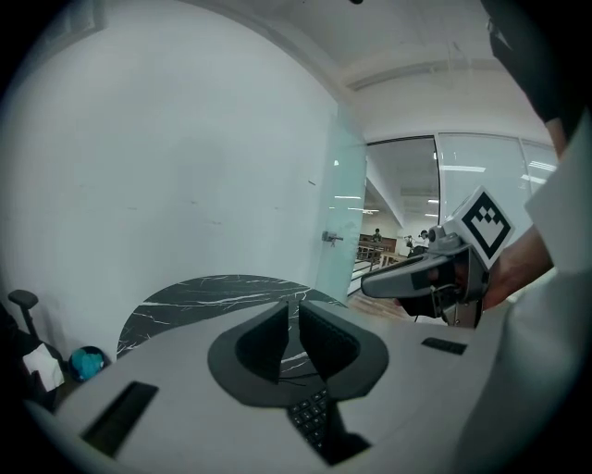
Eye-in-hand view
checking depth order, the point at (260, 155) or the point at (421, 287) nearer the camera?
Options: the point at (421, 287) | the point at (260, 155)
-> the point at (421, 287)
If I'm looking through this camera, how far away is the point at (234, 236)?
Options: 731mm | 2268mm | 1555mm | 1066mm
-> 731mm
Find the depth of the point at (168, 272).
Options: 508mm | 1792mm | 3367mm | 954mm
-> 508mm
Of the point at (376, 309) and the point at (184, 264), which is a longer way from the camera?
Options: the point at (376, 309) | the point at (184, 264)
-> the point at (376, 309)
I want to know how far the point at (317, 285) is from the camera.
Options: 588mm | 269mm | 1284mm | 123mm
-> 1284mm
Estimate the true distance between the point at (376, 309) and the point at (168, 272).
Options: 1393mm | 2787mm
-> 2787mm
